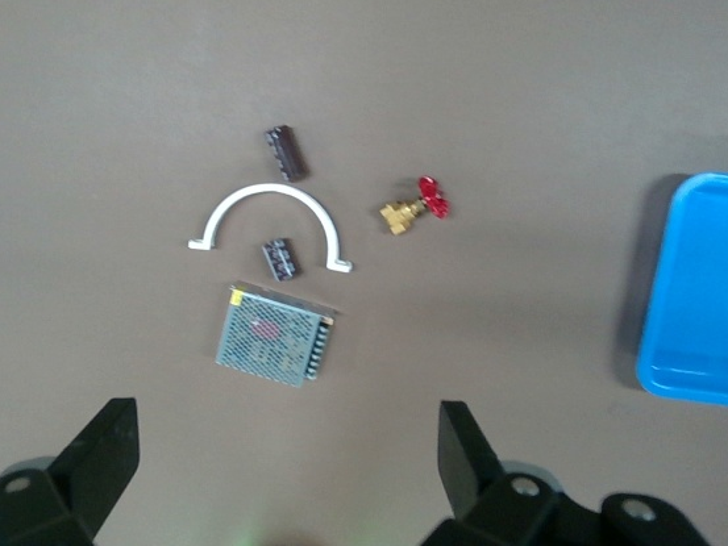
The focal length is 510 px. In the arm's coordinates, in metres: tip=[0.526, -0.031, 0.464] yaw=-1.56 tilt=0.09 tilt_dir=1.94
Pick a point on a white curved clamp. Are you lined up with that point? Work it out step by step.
White curved clamp: at (335, 263)
Going straight down, the gripper lands at: (346, 239)
Offset right in the image ≈ -0.013 m
Offset up in the image ≈ -0.026 m
Image right, in the arm's axes = (cos(yaw), sin(yaw)) = (cos(-1.56), sin(-1.56)) = (0.011, -1.000)
Image up, in the arm's axes = (-sin(yaw), cos(yaw)) = (1.000, 0.011)
Move = offset right × image right + offset up × image up = -0.013 × (0.011, -1.000) + (-0.026) × (1.000, 0.011) = (-0.026, 0.013) m
Target = tip + move = (0.526, -0.031) + (-0.026, 0.013) = (0.500, -0.018) m
Length of the move = √((-0.026)² + 0.013²) = 0.029 m
Lined up (within 0.02 m)? 0.029 ≥ 0.02, so no
